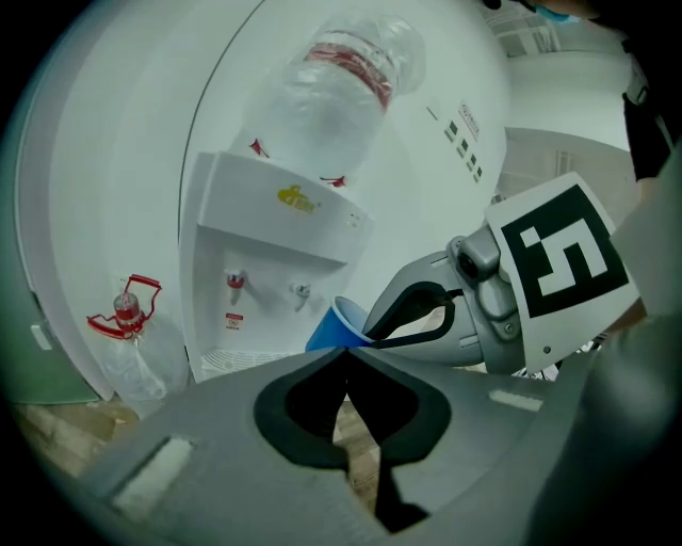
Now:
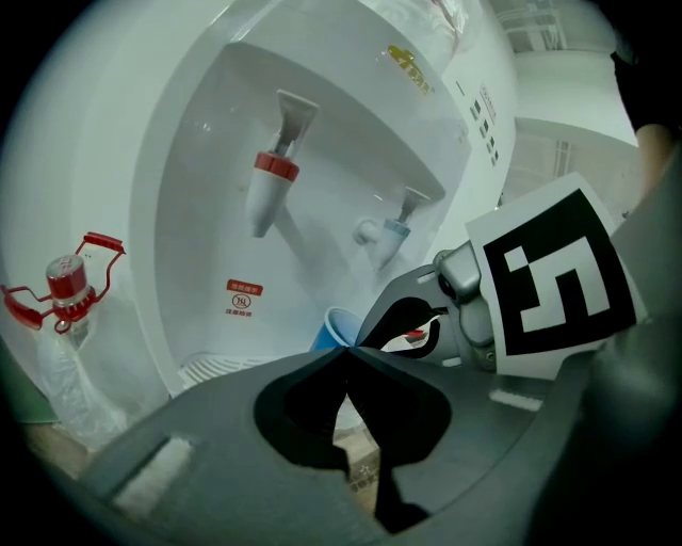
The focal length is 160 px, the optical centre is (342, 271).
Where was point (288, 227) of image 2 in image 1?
[251, 291]
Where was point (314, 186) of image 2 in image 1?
[260, 272]
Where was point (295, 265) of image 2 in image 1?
[258, 306]
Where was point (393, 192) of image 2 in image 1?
[306, 268]
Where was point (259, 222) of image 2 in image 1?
[232, 301]
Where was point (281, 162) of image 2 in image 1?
[235, 284]
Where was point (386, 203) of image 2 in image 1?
[303, 273]
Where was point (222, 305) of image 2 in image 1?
[224, 324]
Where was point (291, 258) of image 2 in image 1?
[255, 303]
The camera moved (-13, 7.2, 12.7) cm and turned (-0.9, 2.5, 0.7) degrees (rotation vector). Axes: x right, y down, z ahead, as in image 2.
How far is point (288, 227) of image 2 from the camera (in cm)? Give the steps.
Match in image 1: (251, 291)
Lens distortion: too large to triangulate
Estimated depth ≈ 13.4 cm
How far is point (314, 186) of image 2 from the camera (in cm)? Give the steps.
Match in image 1: (260, 272)
Lens distortion: small
Without the rotation = (260, 272) rotated by (0.9, -2.5, -0.7) degrees = (251, 271)
Parallax in y = 271 − 186 = 85 px
Pixels from centre = 271 − 271 = 0 px
Depth = (focal length × move down − pixels from centre × move ahead) ÷ parallax = (160 × 7.2 − 0 × 12.7) ÷ 85 = (1152 − 0) ÷ 85 = 1152 ÷ 85 = 13.6 cm
